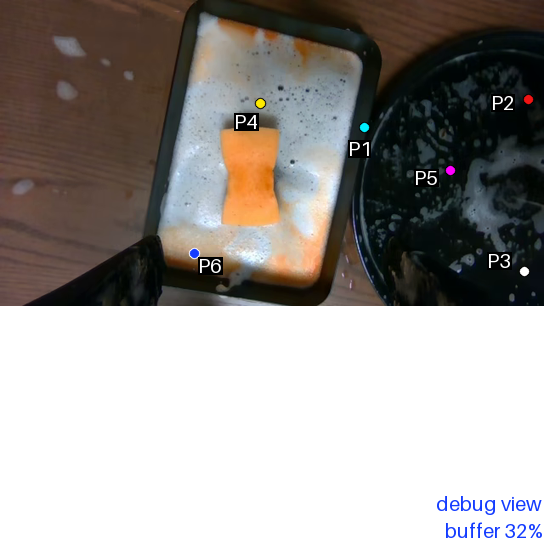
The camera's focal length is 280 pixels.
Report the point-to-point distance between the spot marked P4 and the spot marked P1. Roughly 11.2 cm in a straight line.
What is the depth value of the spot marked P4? Estimated at 28.4 cm.
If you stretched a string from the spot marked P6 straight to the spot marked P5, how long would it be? About 29.3 cm.
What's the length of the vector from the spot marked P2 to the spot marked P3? About 19.8 cm apart.
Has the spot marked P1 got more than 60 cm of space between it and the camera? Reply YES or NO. NO
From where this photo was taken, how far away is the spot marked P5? It's 30.7 cm away.
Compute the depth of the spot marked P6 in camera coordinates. Estimated at 28.6 cm.
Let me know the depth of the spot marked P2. I'd estimate 30.9 cm.
